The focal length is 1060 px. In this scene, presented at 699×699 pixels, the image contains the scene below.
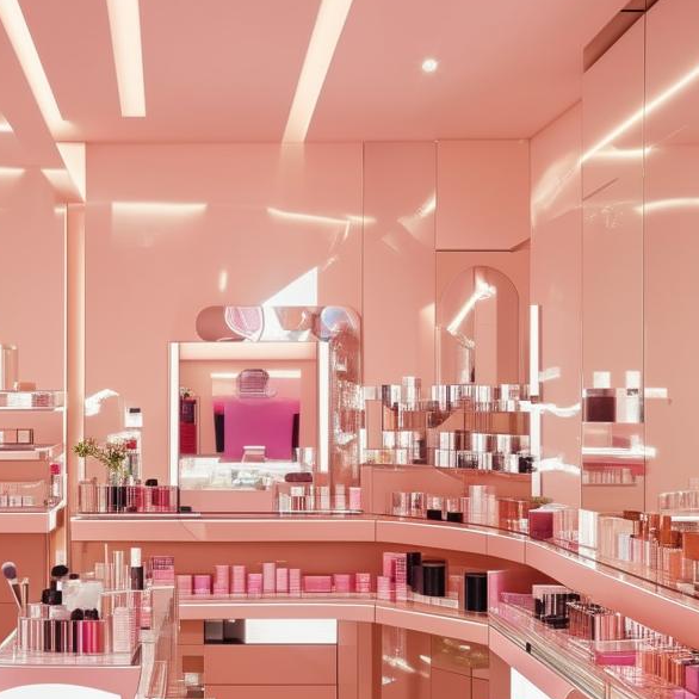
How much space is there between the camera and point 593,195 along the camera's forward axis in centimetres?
507

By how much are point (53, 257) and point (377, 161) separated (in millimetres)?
2060

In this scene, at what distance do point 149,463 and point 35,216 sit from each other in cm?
167

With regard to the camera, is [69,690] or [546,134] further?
[546,134]

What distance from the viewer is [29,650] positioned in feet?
9.12

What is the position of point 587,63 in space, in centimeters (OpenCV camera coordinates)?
(108, -130, 509)

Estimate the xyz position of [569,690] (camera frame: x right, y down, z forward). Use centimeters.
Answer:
(60, 93, 290)

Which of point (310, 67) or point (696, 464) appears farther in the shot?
point (310, 67)

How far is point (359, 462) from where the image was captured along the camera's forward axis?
21.1 ft

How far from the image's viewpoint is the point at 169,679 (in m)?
3.25

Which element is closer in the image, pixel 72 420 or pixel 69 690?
pixel 69 690

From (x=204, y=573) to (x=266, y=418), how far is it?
1008mm

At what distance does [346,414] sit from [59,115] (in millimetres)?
2418

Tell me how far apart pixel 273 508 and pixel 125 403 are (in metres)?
1.14

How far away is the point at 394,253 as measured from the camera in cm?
650

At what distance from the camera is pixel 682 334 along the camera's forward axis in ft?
13.4

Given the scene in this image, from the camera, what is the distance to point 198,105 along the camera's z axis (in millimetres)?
5683

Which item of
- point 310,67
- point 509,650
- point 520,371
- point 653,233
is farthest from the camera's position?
point 520,371

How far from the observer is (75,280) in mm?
6811

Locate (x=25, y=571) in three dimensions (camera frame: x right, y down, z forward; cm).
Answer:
(-192, 132, 606)

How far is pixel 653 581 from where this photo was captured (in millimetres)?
3217

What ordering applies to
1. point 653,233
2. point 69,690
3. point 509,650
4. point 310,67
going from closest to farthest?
point 69,690 < point 509,650 < point 653,233 < point 310,67

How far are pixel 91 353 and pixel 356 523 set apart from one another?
1.92m
